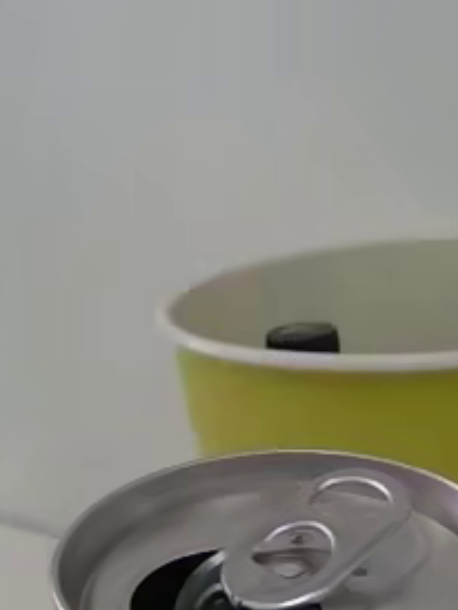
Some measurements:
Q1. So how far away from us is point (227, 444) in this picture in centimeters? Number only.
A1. 29.5

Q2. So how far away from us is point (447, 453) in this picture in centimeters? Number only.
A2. 24.7

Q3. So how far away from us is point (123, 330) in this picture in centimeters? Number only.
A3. 55.8

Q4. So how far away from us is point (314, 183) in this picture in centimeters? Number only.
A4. 45.2

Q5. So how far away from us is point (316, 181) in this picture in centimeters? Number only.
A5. 45.1

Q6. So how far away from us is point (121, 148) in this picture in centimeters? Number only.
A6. 51.7

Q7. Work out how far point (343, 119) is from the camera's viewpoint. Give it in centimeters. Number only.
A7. 43.3

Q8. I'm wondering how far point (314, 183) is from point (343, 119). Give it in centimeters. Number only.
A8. 3.7

